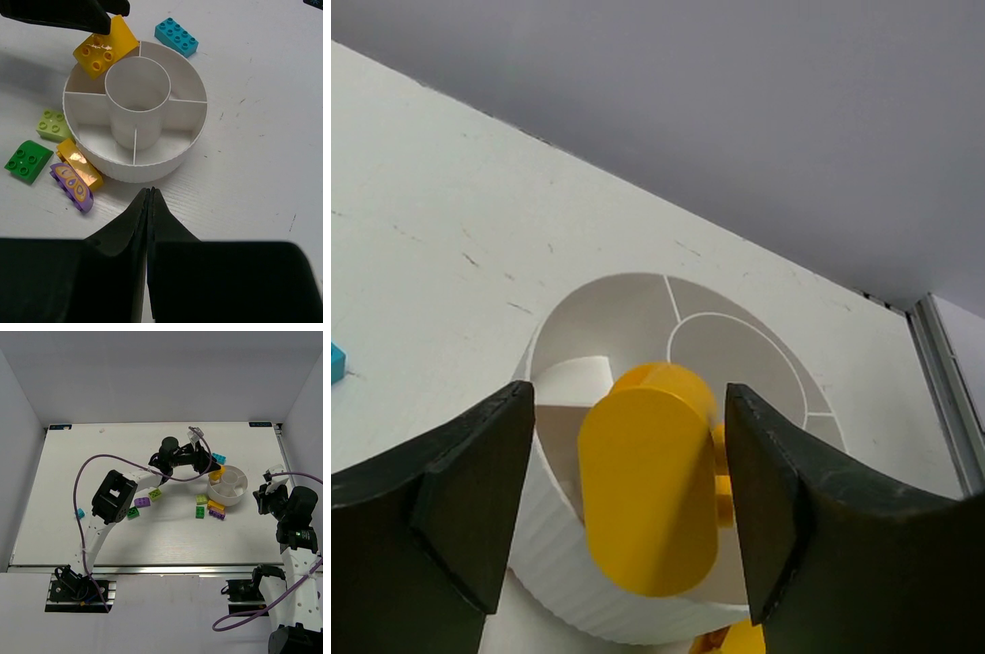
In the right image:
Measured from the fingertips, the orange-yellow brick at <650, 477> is 0.024 meters away.
